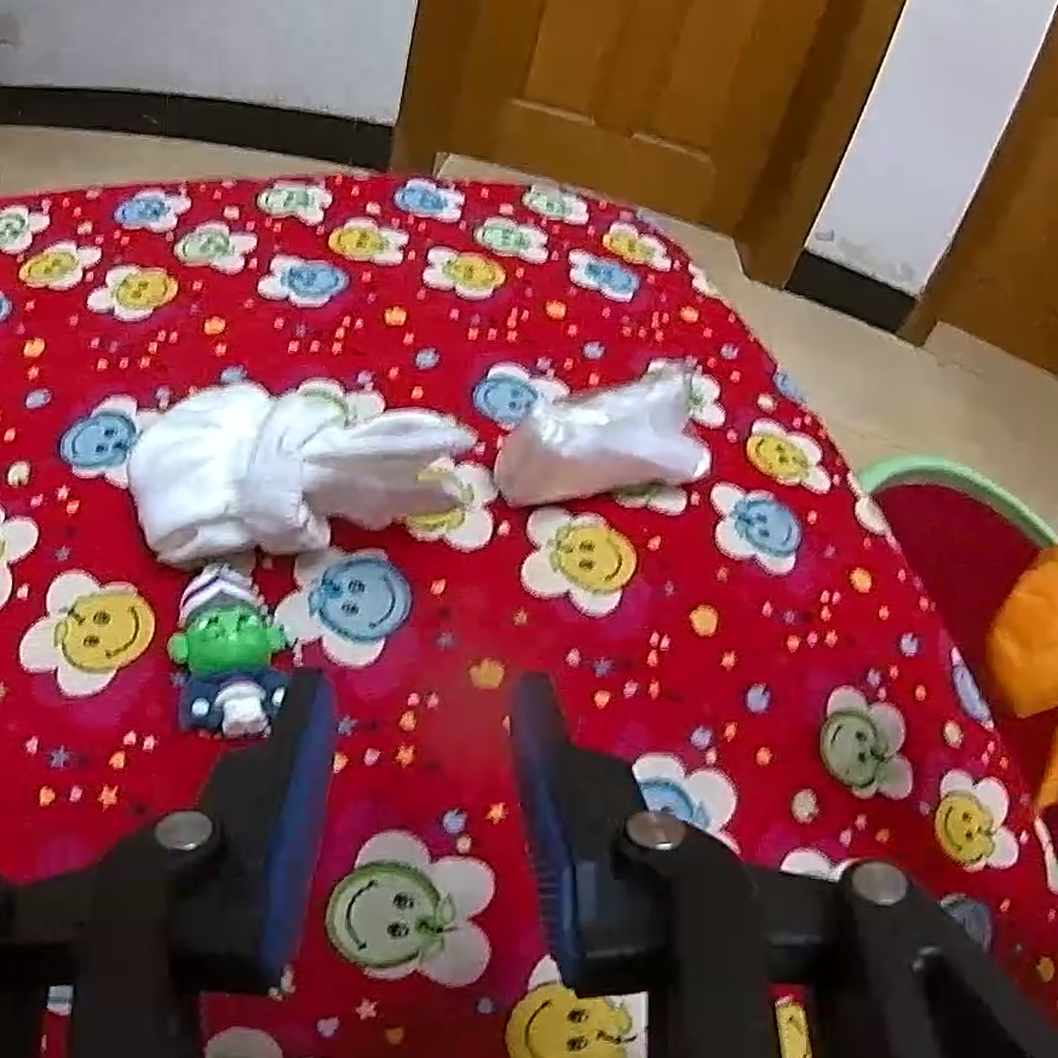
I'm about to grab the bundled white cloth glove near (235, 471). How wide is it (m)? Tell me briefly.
The bundled white cloth glove near (235, 471) measures 0.041 m across.
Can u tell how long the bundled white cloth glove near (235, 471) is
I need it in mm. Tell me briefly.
Measured along its longest side, the bundled white cloth glove near (235, 471) is about 91 mm.
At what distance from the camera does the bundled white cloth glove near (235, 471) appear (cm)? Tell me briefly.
The bundled white cloth glove near (235, 471) is at a depth of 18.1 cm.
